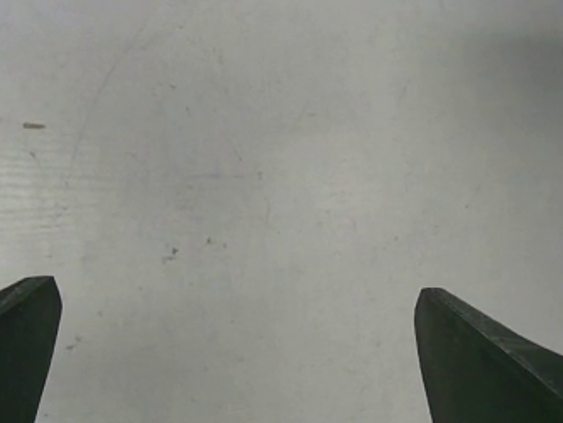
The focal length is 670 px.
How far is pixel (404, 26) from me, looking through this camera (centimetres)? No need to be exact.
approximately 51cm
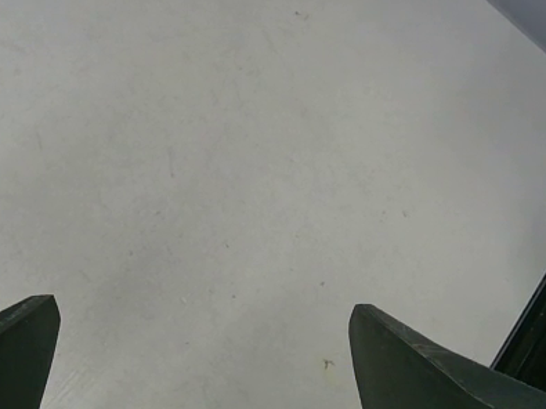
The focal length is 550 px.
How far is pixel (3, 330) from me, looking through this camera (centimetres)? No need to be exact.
approximately 11cm
